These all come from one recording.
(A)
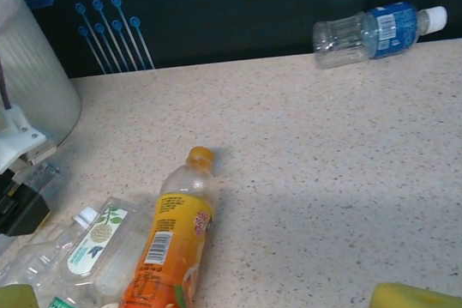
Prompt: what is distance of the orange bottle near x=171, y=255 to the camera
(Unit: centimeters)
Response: 30.0cm

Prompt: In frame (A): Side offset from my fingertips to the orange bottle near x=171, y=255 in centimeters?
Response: left by 2.6cm

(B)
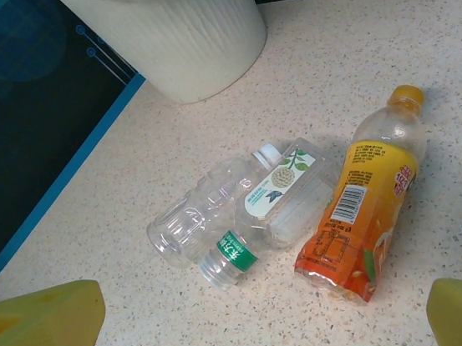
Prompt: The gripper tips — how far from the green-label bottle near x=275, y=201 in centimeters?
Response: 20.0cm

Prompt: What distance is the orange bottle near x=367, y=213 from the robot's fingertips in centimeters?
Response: 17.4cm

